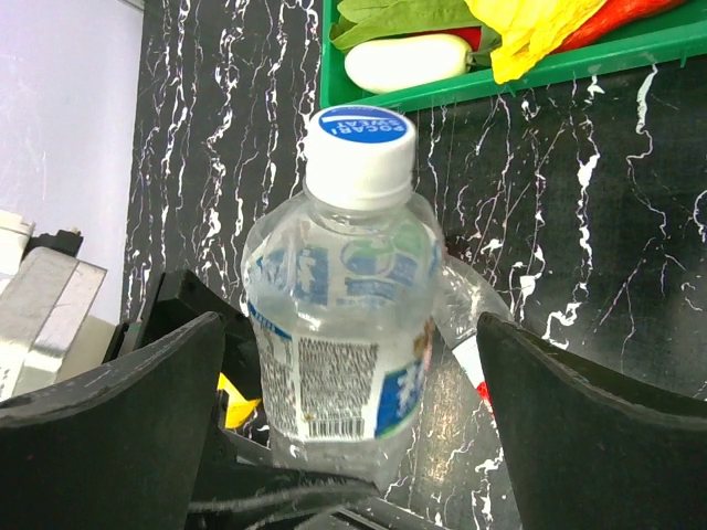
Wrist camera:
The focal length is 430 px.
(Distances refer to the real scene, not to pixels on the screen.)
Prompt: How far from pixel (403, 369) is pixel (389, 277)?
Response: 3.6 centimeters

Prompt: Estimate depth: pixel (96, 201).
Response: 74.7 centimeters

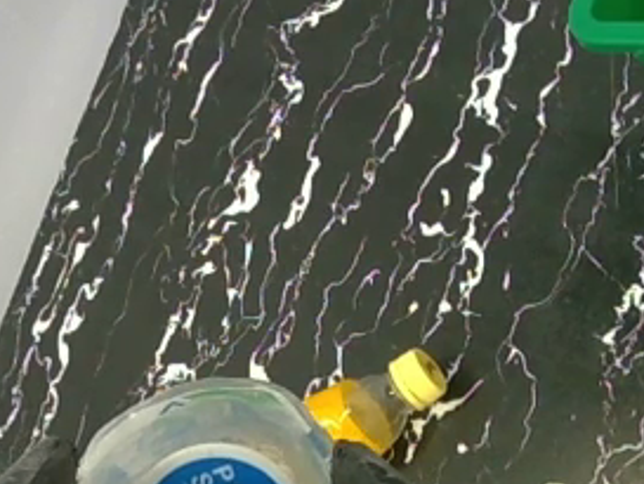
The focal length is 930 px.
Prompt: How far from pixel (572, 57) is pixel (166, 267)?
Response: 32.5 centimeters

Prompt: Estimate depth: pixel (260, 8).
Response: 71.9 centimeters

